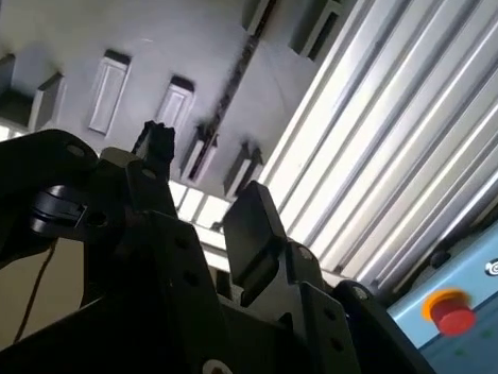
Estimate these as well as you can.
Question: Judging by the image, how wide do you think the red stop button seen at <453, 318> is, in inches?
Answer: Something like 1.0 in.

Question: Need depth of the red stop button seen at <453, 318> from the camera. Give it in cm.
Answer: Estimated at 32.1 cm.

